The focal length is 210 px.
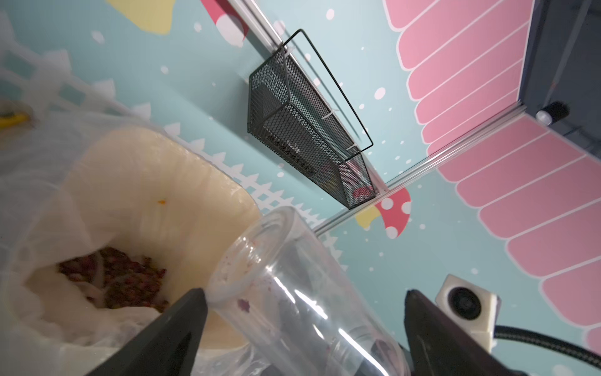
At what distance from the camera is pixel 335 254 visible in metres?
0.91

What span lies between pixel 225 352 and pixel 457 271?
716 millimetres

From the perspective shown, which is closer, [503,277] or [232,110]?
[232,110]

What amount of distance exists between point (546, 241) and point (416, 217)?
0.32 metres

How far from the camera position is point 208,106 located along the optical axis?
454 mm

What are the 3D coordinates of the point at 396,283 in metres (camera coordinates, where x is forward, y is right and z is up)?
(0.728, 0.322, -0.327)

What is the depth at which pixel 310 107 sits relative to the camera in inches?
18.78

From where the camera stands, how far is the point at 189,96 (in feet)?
1.42

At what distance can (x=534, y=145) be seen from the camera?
65.0cm

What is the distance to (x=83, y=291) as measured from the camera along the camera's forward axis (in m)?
0.29

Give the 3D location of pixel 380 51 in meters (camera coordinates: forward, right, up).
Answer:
(0.479, 0.176, 0.280)

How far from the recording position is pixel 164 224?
0.34 meters

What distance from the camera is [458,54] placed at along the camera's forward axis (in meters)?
0.53

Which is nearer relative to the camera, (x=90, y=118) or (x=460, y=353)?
(x=460, y=353)

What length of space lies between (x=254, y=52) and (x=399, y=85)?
380 millimetres

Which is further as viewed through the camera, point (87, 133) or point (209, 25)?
point (209, 25)

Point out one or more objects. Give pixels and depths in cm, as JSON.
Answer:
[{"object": "tea", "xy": [113, 279], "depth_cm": 32.4}]

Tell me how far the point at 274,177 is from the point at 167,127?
1.035 feet
